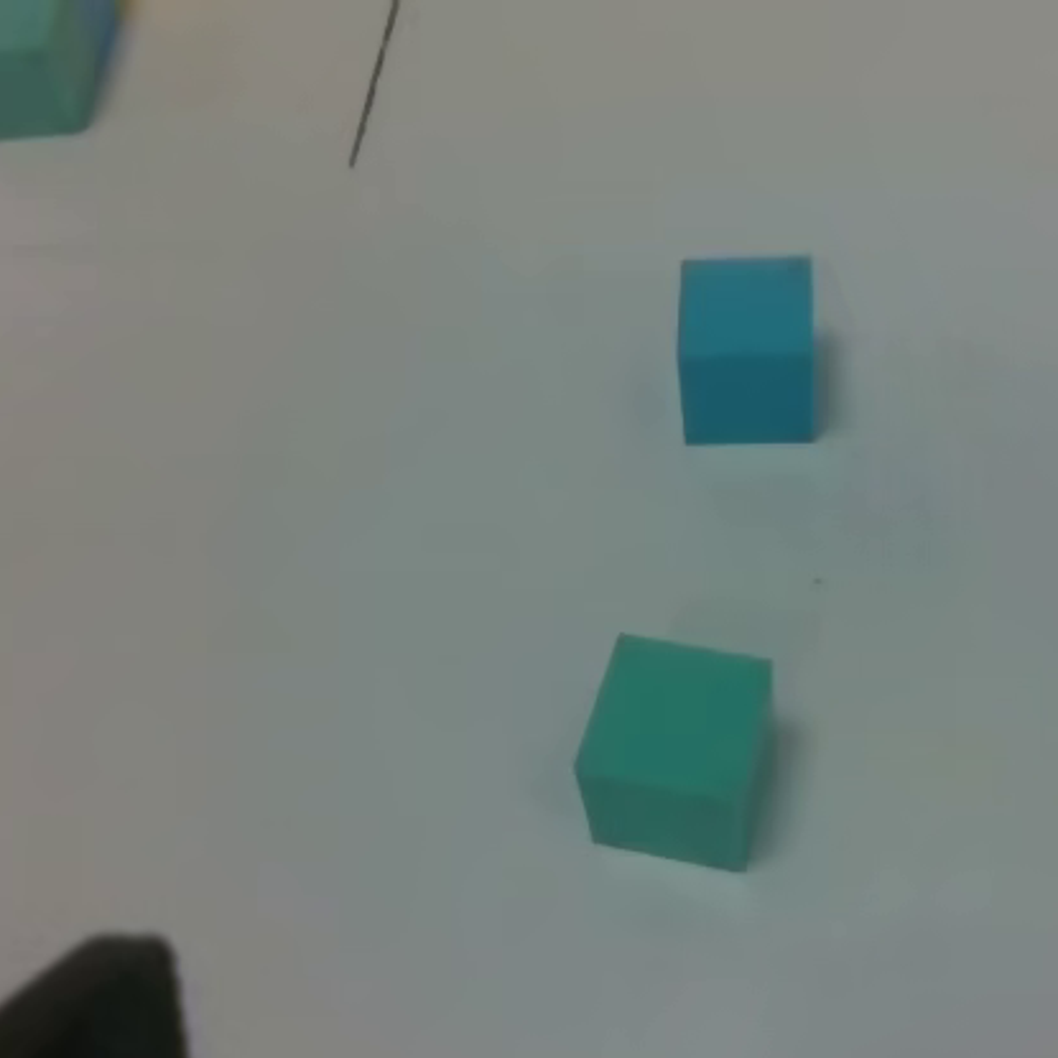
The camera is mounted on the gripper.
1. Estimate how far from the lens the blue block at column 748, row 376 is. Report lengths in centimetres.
approx. 45.7 centimetres
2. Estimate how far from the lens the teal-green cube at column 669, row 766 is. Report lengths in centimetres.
approx. 36.3 centimetres
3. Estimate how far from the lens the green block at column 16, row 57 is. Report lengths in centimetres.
approx. 56.5 centimetres
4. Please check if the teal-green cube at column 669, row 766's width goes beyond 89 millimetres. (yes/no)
no
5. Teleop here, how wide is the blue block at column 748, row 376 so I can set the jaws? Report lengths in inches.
approx. 1.5 inches
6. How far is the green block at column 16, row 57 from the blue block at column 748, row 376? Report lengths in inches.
approx. 12.2 inches
